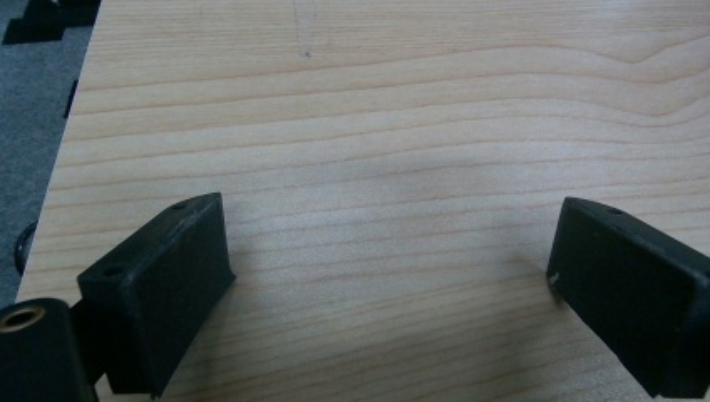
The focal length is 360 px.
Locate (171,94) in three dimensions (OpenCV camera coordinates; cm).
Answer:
(-6.2, -3.6, 12.4)

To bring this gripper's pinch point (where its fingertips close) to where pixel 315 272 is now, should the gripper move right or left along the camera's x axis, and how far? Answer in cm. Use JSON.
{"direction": "left", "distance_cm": 2.1}

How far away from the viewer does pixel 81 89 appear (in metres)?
0.124

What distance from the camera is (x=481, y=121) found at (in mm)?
120

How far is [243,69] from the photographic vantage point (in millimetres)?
129

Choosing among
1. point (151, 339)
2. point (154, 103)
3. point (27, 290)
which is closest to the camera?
point (151, 339)

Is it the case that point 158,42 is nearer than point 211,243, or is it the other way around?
point 211,243

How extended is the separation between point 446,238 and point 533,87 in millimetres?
67

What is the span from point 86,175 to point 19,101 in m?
1.203

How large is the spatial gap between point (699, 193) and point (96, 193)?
0.595 ft

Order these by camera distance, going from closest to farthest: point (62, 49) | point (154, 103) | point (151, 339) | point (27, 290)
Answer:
1. point (151, 339)
2. point (27, 290)
3. point (154, 103)
4. point (62, 49)

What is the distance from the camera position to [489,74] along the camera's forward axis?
0.423 ft

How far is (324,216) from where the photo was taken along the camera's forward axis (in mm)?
105

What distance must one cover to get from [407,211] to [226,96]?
73 mm

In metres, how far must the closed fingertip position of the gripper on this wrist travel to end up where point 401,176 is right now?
0.015

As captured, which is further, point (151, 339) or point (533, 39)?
point (533, 39)

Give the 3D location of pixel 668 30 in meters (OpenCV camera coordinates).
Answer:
(0.122, -0.066, 0.139)

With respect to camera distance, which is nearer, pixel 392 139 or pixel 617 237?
pixel 617 237

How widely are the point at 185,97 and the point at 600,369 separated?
0.474 feet

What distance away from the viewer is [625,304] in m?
0.068

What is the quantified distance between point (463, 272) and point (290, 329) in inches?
1.88

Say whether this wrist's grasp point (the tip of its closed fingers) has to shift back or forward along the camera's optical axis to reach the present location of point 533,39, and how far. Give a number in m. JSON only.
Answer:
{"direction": "forward", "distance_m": 0.024}

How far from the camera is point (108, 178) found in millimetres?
109

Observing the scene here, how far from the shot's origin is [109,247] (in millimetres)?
100

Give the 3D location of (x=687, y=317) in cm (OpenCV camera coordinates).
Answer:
(5.4, 1.9, 5.8)

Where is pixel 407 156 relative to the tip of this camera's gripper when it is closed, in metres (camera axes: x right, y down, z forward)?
(0.006, -0.020, 0.001)

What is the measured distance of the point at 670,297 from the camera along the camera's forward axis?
0.196 feet
